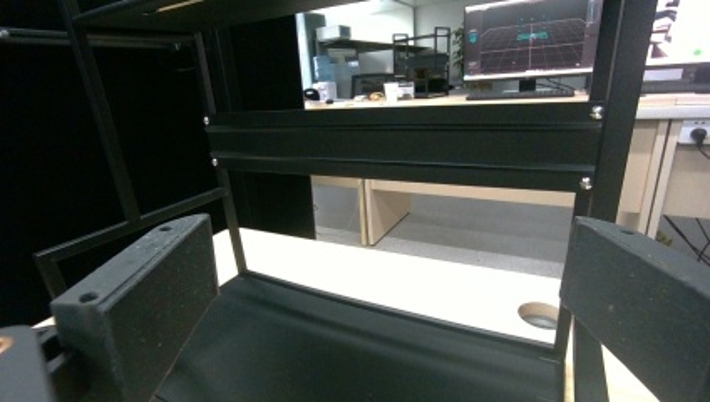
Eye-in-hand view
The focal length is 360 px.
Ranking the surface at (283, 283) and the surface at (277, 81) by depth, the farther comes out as the surface at (277, 81).
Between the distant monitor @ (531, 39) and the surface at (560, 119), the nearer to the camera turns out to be the surface at (560, 119).
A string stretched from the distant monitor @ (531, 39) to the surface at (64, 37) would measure 70.2 inches.
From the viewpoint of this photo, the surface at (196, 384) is 11.0 inches away.
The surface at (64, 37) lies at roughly 40.7 inches from the camera.
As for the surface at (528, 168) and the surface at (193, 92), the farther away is the surface at (193, 92).
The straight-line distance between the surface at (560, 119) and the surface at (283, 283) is 11.9 inches.
